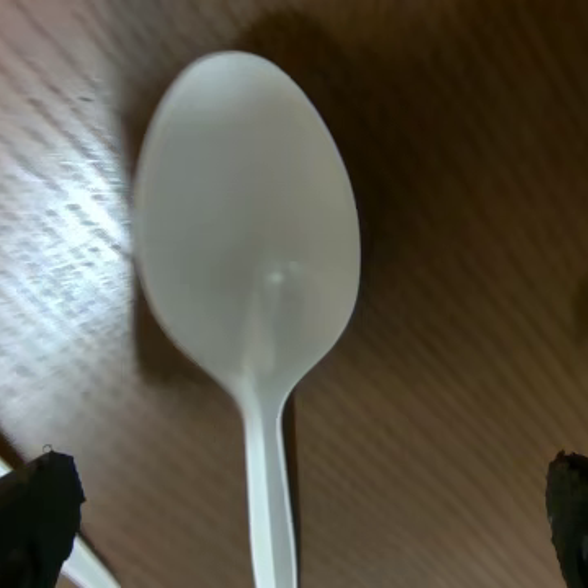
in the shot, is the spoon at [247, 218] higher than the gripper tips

Yes.

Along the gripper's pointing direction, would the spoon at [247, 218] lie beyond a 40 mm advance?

No.

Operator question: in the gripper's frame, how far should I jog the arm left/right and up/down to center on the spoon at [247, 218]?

Left 10 mm and up 43 mm.

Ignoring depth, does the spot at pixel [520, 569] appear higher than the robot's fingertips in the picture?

No.

